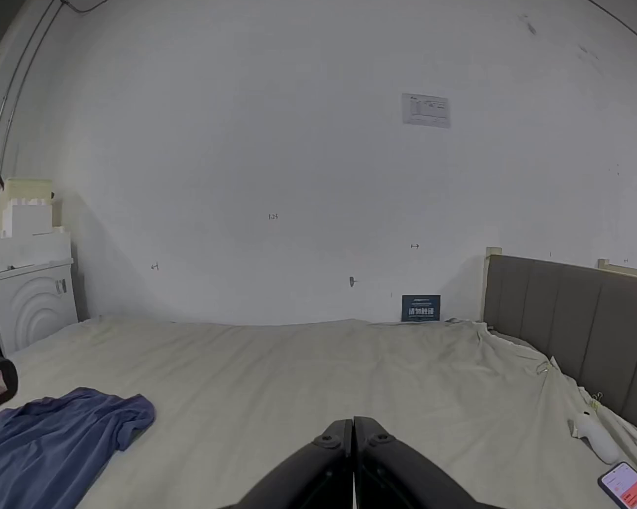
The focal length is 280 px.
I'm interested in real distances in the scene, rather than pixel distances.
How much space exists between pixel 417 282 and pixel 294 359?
0.653 m

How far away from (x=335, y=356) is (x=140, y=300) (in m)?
1.126

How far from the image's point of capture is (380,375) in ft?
2.101

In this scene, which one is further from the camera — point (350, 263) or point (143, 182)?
point (143, 182)

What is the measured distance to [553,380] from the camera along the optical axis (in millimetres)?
442

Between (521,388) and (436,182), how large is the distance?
904mm

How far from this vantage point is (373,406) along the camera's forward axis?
50.5cm

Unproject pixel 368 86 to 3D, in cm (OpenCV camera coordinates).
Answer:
(19.8, -77.4, 113.1)

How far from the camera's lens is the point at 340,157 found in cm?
116.2

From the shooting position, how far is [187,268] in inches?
49.44

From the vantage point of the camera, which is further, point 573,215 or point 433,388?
point 573,215

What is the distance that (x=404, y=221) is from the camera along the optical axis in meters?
1.145

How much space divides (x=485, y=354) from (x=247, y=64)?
5.194 feet

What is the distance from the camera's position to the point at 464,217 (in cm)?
111.4

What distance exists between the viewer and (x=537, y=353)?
1.841ft

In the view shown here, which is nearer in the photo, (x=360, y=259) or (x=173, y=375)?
(x=173, y=375)

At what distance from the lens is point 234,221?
1.221 meters

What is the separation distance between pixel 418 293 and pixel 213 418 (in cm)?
95.3

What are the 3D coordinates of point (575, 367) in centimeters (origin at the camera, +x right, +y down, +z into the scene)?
(60.4, 24.5, 42.7)

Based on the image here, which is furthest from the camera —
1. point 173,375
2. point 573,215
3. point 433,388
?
point 573,215

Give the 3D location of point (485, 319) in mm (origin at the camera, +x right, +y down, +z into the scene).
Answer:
(681, 249, 977)

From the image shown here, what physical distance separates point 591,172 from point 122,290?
2655 mm

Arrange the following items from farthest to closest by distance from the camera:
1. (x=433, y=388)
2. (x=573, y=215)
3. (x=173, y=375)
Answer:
(x=573, y=215)
(x=173, y=375)
(x=433, y=388)
